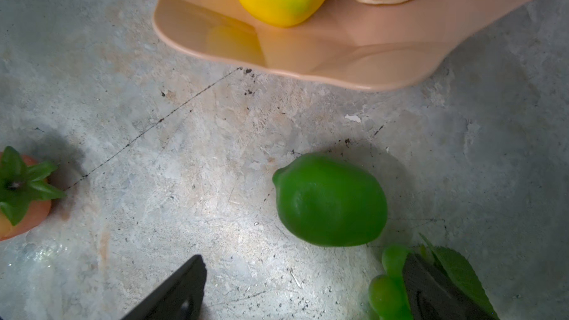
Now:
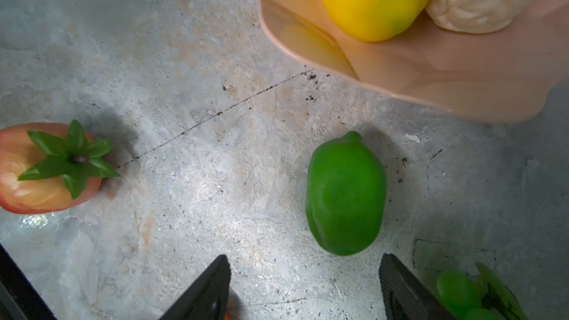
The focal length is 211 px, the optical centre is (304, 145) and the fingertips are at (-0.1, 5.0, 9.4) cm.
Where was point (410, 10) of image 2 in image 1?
out of view
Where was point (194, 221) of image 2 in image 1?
[149, 231]
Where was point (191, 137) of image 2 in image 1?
[136, 148]
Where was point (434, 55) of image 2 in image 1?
[356, 31]
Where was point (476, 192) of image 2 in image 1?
[421, 164]
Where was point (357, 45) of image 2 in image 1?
[275, 32]
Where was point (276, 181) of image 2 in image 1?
[224, 179]
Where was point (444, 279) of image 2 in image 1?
[388, 255]
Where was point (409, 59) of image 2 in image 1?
[328, 38]
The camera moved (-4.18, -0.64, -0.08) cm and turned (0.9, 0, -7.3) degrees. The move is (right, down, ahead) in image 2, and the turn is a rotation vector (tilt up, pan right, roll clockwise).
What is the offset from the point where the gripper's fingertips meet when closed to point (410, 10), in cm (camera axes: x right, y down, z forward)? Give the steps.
In image 1: out of view, so can't triangulate
Depth by eye ≈ 9.7 cm
Right of the camera ≈ 4.9 cm
Down from the camera ≈ -5.9 cm
From the fingertips = (right, down, depth) − fingertips = (4.9, -5.9, 9.7) − (-0.1, 5.0, 9.4) = (5.0, -10.9, 0.3) cm
If I closed now, would that point be between the fingertips? no
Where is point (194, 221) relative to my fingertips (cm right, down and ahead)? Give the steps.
In image 1: (149, 231)
Lens distortion: small
Without the rotation = (149, 231) rotated by (-0.9, 0, 7.3) degrees = (138, 214)
Shift in x = 138 − 194 = -56 px
Pixels from centre = 138 − 304 = -166 px
Depth = (focal length × move right − pixels from centre × move ahead) / shift = (211 × (-4.18) − (-166) × (-0.08)) / (-56) = (-881.98 − 13.28) / (-56) = -895.26 / (-56) = 16.0 cm
Right of the camera ≈ -8.3 cm
Down from the camera ≈ 5.4 cm
From the fingertips = (right, down, depth) − fingertips = (-8.3, 5.4, 16.0) − (-0.1, 5.0, 9.4) = (-8.2, 0.4, 6.6) cm
If I closed now, would that point be between the fingertips? no
